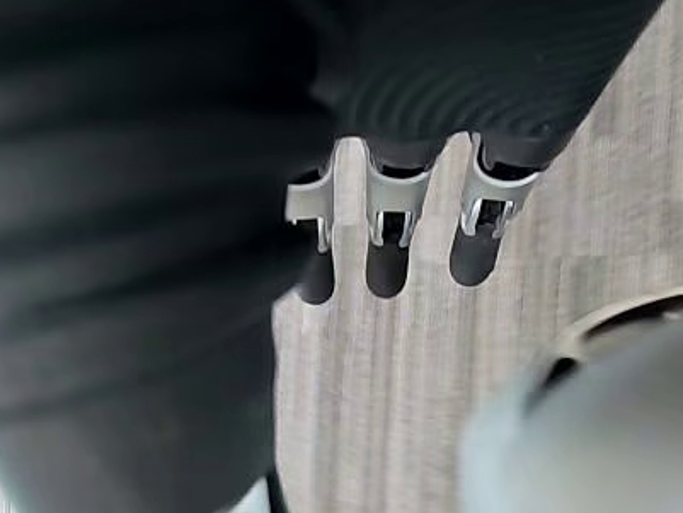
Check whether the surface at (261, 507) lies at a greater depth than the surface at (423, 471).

nope

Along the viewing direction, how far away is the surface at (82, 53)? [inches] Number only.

1.7

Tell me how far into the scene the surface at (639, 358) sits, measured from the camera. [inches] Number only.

4.4

